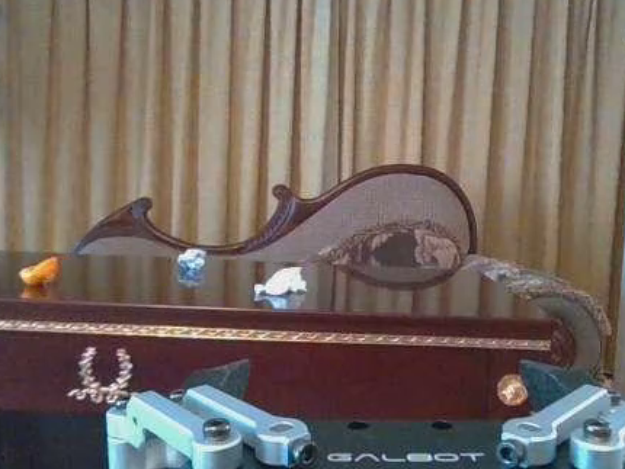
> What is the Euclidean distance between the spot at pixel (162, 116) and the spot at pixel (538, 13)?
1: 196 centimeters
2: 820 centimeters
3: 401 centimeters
1
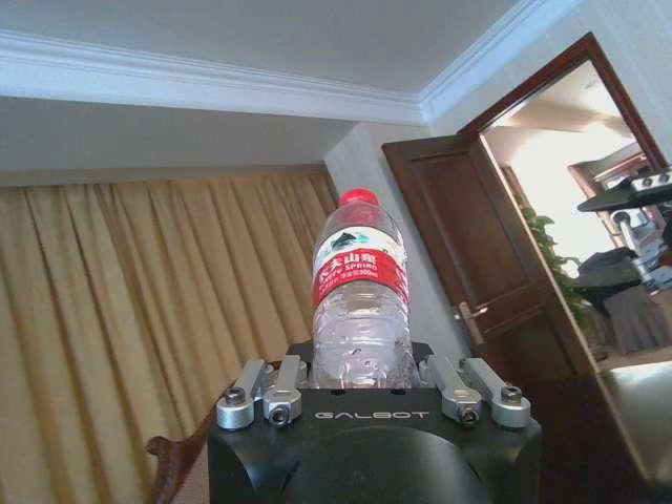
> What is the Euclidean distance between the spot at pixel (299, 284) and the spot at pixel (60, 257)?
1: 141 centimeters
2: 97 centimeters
1
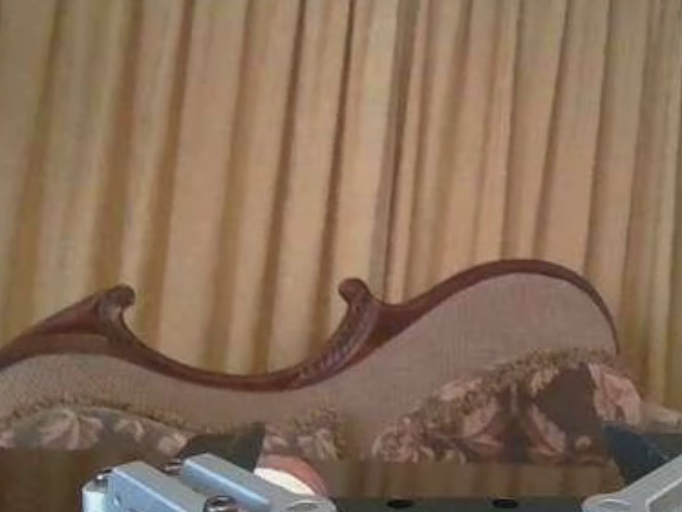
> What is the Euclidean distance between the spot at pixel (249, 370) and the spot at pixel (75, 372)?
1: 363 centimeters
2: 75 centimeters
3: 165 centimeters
2
